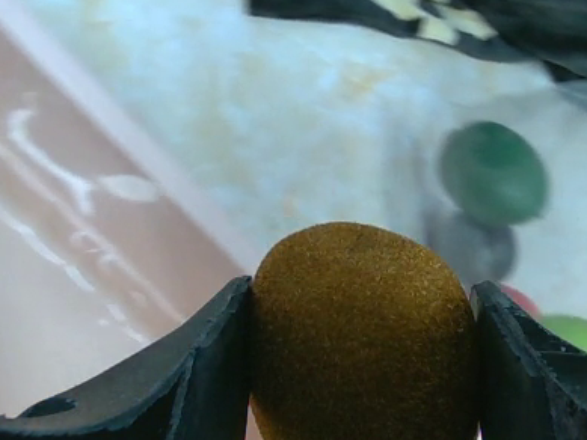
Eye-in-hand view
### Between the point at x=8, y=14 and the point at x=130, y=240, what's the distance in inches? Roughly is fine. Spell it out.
six inches

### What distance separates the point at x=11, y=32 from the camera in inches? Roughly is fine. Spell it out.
fourteen inches

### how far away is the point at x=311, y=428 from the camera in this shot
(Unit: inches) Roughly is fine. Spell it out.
five inches

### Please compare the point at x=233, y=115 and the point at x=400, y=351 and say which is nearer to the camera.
the point at x=400, y=351

